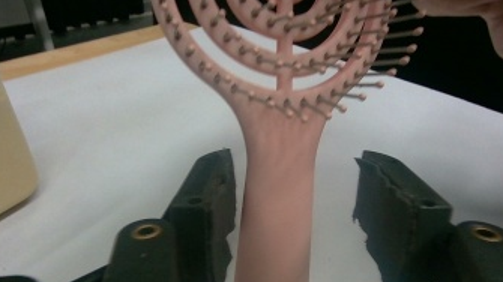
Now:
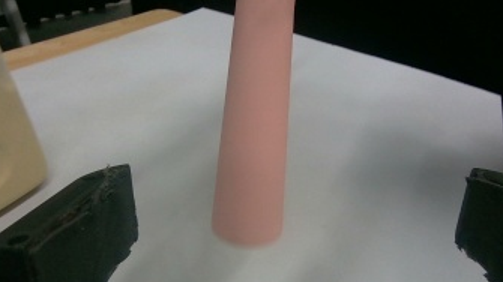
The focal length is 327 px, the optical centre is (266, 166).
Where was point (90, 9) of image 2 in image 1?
[115, 20]
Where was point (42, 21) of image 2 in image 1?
[68, 30]
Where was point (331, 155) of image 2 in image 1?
[340, 179]
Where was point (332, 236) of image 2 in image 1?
[337, 271]
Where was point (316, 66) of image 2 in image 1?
hidden
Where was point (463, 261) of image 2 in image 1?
out of view
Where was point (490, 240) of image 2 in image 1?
on the gripper
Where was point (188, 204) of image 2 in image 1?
hidden
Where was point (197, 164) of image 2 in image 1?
hidden
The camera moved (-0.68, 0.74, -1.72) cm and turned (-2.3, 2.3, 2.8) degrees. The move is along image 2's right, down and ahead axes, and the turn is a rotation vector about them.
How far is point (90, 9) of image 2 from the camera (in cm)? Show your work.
In image 1: (115, 20)
Lens distortion: small
With the camera's turn undone = (115, 20) rotated by (2.3, -2.3, -2.8) degrees = (88, 9)
Shift in x = 88 - 90 = -2 px, too small to triangulate
Depth by eye ~ 200.1 cm
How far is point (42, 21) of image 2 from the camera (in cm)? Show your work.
In image 1: (68, 30)
Lens distortion: small
With the camera's turn undone = (68, 30) rotated by (2.3, -2.3, -2.8) degrees = (39, 21)
Shift in x = 39 - 42 = -3 px, too small to triangulate
Depth by eye ~ 173.7 cm
